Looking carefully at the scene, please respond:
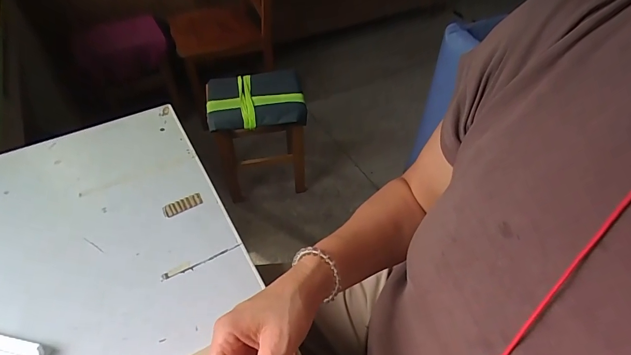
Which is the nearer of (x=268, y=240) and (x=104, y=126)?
(x=104, y=126)

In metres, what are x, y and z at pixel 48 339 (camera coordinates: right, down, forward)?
(-0.306, 0.186, 0.404)

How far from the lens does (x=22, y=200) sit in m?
0.54

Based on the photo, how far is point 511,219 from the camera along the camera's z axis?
230 mm

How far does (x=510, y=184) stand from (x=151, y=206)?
49.9 centimetres

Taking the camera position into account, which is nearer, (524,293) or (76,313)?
(524,293)

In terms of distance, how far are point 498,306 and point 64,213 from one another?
1.890ft

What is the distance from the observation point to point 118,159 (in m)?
0.60

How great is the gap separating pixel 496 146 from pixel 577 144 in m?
0.05

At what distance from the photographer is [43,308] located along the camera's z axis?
0.43 m

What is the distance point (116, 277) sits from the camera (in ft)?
1.51

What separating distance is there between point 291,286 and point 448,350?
132 millimetres

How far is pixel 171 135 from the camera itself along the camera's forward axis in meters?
0.64

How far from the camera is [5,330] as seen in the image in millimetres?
407

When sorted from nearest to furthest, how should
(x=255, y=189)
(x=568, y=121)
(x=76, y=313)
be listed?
(x=568, y=121) < (x=76, y=313) < (x=255, y=189)

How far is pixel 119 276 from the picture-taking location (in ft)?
1.51

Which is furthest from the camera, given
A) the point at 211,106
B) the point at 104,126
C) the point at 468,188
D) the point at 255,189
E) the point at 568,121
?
the point at 255,189

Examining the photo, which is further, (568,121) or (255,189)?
(255,189)

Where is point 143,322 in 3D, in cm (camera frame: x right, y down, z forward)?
(-20.9, 17.6, 42.8)

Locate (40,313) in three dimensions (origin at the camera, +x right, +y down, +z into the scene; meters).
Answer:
(-0.330, 0.163, 0.422)

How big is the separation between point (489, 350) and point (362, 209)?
20.8cm

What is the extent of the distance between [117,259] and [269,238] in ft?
2.98

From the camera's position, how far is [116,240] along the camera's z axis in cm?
49.3
